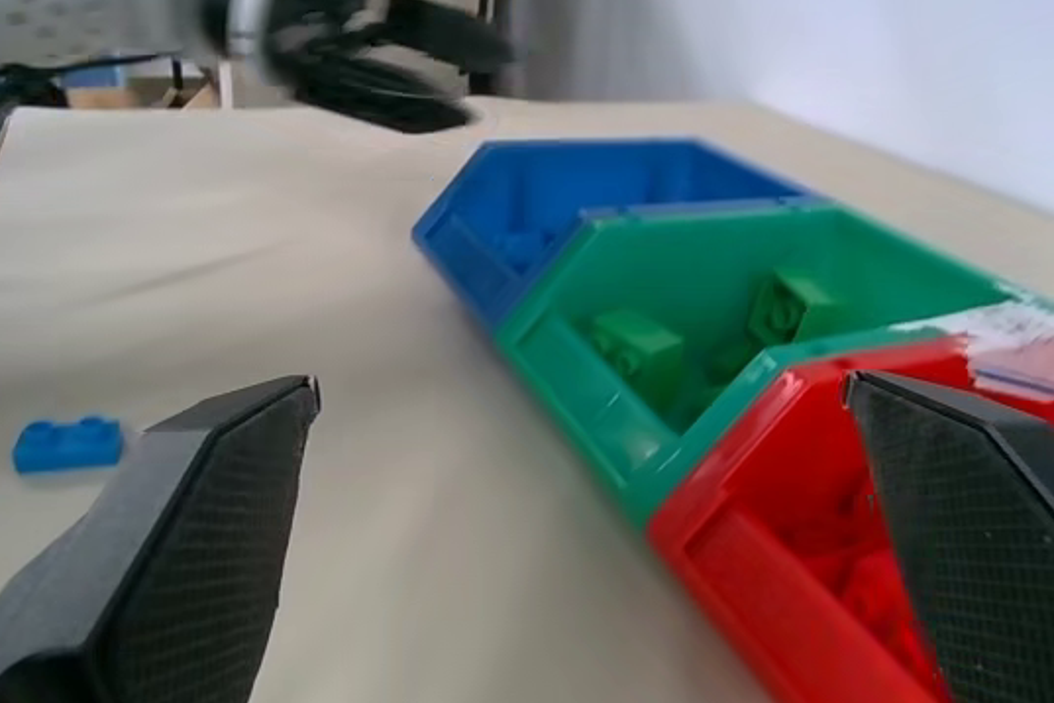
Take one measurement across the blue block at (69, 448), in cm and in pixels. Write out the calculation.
Real span ≈ 1.7 cm
Edges: (67, 422), (71, 469)
Span in pixels = √((71 − 67)² + (469 − 422)²) = 47 px
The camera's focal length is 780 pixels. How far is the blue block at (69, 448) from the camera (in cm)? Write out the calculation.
Distance = focal length × real span / span in pixels = 780 × 1.7 / 47 = 28.2 cm
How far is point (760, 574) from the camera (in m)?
0.21
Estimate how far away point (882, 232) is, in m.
0.35
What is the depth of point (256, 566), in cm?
8.1
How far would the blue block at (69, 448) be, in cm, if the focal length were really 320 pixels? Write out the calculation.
Distance = focal length × real span / span in pixels = 320 × 1.7 / 47 = 11.6 cm
